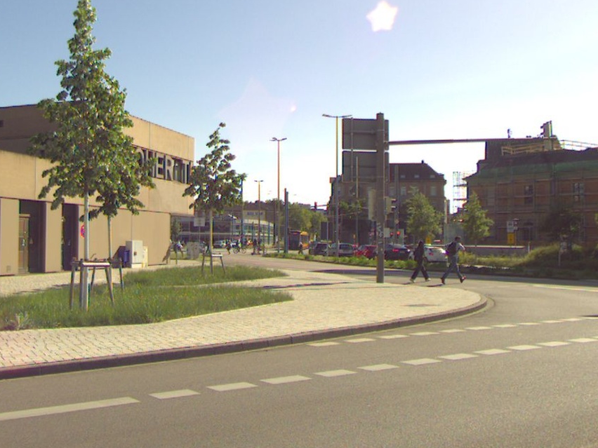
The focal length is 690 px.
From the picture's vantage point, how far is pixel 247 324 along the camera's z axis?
10993 millimetres

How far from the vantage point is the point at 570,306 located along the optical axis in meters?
16.1

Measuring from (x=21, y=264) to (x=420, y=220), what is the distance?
193 feet

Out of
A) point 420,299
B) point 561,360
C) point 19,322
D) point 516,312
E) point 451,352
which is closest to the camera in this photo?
point 561,360

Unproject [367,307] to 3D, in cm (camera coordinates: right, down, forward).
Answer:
(128, 157, 1412)

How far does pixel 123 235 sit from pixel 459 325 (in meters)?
24.3

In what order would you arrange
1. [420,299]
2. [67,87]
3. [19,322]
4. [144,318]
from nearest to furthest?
[19,322] < [144,318] < [67,87] < [420,299]

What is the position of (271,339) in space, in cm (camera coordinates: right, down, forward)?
(-41, 161, 1009)

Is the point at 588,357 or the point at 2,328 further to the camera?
the point at 2,328

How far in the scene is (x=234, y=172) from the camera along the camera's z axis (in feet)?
88.2

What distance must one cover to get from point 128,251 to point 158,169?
6316 mm

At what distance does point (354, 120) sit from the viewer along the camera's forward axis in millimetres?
27459

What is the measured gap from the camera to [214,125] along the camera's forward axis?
26.5 m

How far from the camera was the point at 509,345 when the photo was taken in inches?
386

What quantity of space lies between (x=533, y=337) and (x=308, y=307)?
444 cm

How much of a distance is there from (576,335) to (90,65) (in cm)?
936

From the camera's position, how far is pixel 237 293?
53.5ft

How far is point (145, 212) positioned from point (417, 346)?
1129 inches

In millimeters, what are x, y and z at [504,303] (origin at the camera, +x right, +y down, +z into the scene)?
(4449, 1698, 16631)

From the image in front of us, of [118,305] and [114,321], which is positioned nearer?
[114,321]

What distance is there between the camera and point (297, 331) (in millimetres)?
10522

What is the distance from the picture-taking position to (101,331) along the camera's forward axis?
9880 millimetres

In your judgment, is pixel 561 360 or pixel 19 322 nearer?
pixel 561 360
